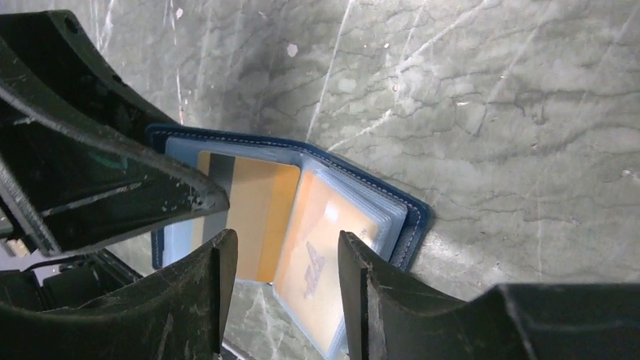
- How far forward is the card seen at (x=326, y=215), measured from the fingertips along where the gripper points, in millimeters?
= 26
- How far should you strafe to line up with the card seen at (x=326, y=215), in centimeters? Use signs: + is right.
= +1.9
